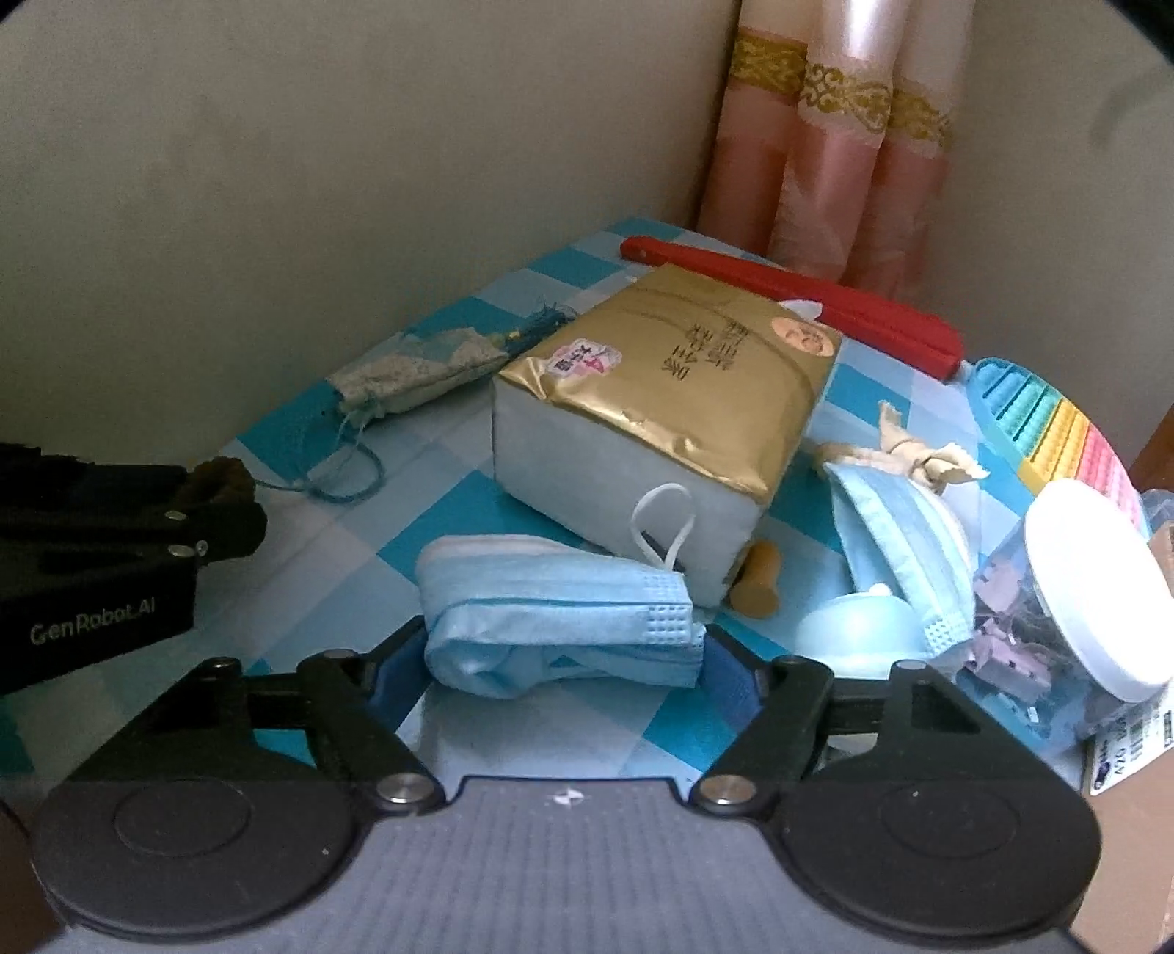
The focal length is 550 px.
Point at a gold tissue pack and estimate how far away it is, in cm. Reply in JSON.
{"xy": [660, 412], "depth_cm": 15.7}
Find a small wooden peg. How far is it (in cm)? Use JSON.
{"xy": [759, 584], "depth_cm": 17.6}
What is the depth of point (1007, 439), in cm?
27.0
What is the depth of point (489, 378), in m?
0.253
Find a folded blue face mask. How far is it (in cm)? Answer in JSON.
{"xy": [560, 624], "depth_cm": 12.7}
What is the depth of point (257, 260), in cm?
18.6
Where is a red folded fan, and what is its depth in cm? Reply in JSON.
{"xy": [874, 321], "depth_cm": 33.1}
